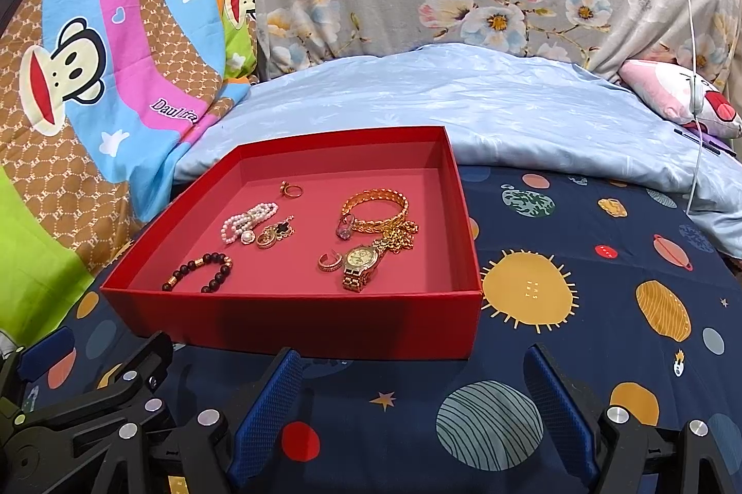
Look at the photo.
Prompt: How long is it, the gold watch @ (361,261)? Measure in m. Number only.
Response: 0.033

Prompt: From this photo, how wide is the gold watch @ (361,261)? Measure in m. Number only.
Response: 0.022

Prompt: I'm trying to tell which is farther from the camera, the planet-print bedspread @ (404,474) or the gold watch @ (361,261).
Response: gold watch

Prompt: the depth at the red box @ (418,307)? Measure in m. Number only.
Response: 0.131

